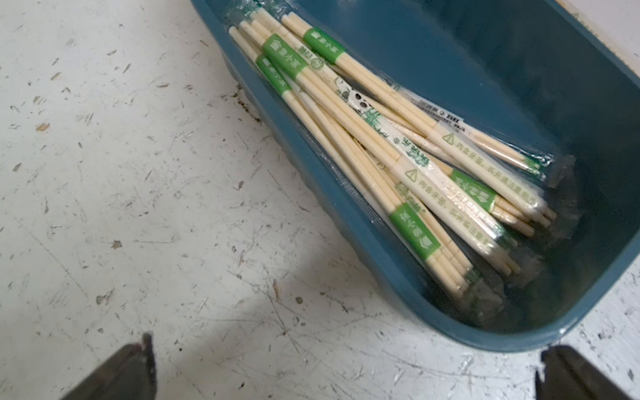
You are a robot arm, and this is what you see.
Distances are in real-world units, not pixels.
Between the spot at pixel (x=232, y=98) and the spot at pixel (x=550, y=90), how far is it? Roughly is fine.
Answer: 20 cm
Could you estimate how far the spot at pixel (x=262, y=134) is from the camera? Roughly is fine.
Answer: 24 cm
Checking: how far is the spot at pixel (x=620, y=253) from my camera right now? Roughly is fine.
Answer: 16 cm
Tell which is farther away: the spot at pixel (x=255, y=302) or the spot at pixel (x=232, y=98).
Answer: the spot at pixel (x=232, y=98)
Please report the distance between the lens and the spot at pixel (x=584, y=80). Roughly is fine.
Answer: 21 cm
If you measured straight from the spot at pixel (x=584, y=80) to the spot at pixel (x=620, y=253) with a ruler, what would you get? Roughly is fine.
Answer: 10 cm
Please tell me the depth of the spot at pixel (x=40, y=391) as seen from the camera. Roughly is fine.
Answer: 19 cm
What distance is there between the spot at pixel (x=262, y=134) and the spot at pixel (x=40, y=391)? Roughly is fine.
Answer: 15 cm
